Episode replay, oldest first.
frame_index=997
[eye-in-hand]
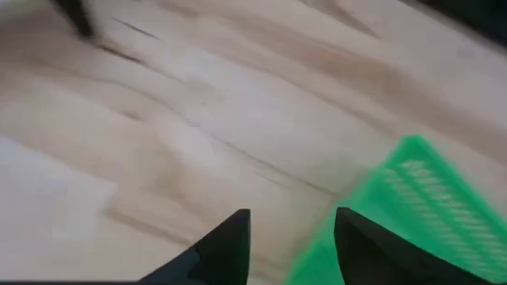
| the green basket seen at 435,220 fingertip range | 0.136 m |
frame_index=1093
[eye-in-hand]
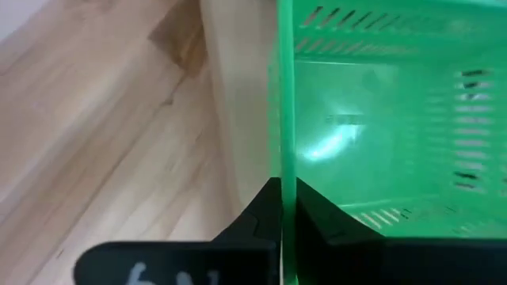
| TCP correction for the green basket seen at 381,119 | Right: 0.092 m, then up: 0.002 m |
